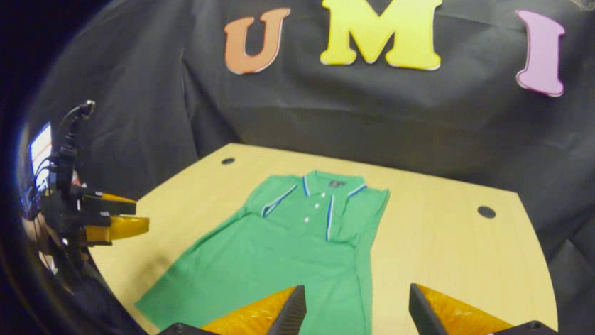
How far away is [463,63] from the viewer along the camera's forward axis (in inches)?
16.27

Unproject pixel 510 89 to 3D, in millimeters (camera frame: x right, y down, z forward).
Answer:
(516, -262, 357)

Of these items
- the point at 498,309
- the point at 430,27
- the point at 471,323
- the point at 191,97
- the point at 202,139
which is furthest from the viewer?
the point at 202,139

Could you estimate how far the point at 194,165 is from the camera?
2.752ft

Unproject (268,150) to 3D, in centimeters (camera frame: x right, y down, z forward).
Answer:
(-11.5, -7.8, 88.7)

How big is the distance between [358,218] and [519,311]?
1.322ft

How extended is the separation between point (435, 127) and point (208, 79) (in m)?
0.900

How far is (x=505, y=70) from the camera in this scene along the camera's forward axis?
0.343 m

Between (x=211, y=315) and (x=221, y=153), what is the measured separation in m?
0.742

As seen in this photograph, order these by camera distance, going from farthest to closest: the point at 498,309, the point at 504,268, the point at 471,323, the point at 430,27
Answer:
1. the point at 430,27
2. the point at 504,268
3. the point at 498,309
4. the point at 471,323

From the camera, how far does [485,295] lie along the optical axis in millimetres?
217

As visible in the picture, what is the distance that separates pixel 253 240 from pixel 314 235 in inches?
4.96

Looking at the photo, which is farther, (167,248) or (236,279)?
(167,248)

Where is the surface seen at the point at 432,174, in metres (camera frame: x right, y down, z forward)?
(0.410, 0.019, 0.607)

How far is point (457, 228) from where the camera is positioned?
0.386 meters

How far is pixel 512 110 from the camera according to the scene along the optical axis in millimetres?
378

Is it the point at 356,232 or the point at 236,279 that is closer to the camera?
the point at 236,279

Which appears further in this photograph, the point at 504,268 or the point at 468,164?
the point at 468,164

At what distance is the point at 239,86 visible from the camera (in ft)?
2.676

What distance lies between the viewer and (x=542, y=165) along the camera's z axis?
0.364 m

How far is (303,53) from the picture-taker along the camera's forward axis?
65.3 centimetres

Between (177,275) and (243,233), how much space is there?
0.182 meters

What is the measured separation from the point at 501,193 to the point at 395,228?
41.0 centimetres
